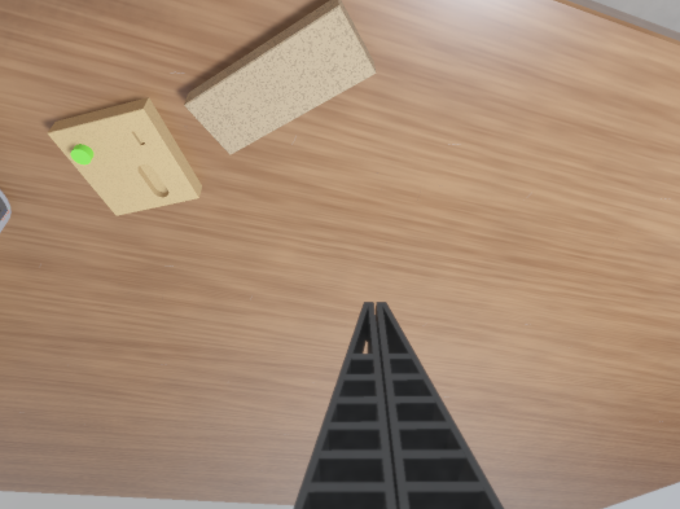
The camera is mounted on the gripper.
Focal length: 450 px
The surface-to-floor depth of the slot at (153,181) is 0.6 cm.
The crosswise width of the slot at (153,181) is 1.2 cm.
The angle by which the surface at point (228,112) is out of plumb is 90°.
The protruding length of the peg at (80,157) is 0.6 cm.
